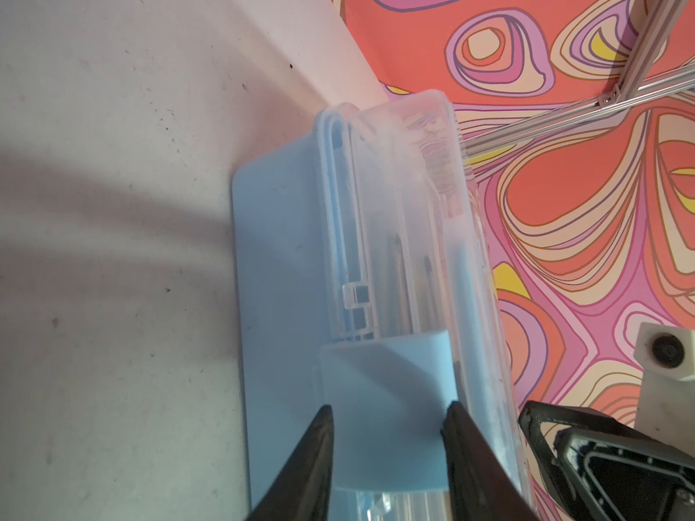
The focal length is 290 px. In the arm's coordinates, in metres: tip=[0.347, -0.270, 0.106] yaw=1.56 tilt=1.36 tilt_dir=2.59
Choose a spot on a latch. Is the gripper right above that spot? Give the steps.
Latch: at (383, 388)
Where the gripper would land: (385, 425)
Error right in the picture ~ -0.002 m
Error up in the picture ~ 0.010 m
Picture right, in the arm's axes = (cos(yaw), sin(yaw)) = (cos(1.56), sin(1.56)) = (0.011, 1.000)
Picture up, in the arm's axes = (-sin(yaw), cos(yaw)) = (-1.000, 0.011)
Move = error right * picture right + error up * picture up = -0.002 * (0.011, 1.000) + 0.010 * (-1.000, 0.011) = (-0.010, -0.002) m
New position = tip + move = (0.347, -0.270) + (-0.010, -0.002) = (0.337, -0.272) m
Length of the move = sqrt((-0.010)**2 + (-0.002)**2) = 0.010 m
Lined up (within 0.02 m)? 0.010 < 0.02, so yes
